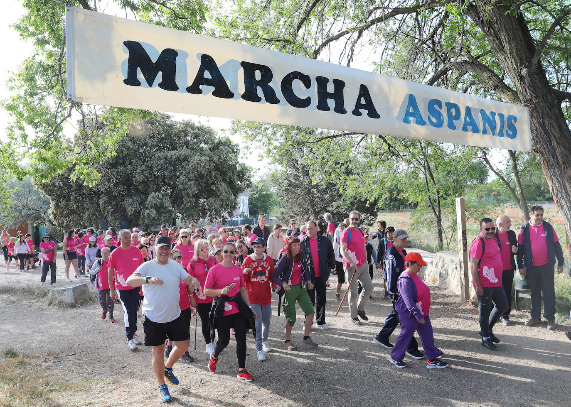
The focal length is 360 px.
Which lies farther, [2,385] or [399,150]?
[399,150]

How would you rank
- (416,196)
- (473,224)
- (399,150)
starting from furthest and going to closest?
(473,224)
(416,196)
(399,150)

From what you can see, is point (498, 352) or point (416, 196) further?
point (416, 196)

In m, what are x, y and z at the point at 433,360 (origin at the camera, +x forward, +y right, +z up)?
(4.63, 1.92, -2.03)

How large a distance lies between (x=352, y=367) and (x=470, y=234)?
54.4 feet

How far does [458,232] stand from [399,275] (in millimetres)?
3532

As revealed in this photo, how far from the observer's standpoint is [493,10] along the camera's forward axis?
191 inches

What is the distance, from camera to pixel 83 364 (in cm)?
537

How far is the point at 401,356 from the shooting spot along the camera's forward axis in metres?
4.71

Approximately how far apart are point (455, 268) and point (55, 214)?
24855mm

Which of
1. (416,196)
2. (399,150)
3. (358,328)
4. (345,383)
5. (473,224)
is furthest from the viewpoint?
(473,224)

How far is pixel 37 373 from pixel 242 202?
74667 millimetres

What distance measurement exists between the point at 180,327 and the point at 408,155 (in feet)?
36.4

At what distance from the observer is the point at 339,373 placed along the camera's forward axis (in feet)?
15.3

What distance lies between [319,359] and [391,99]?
369 centimetres

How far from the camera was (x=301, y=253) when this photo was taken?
558 cm

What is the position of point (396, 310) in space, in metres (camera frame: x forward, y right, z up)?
(4.76, 1.47, -1.42)

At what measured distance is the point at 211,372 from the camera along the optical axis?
4.83 m

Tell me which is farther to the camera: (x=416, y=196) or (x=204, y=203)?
(x=204, y=203)

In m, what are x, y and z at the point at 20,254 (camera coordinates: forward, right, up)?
(16.02, -11.88, -2.28)

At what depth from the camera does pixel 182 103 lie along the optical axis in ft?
10.1

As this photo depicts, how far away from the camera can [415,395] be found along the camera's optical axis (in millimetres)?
3971

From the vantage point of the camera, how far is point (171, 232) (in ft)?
35.2
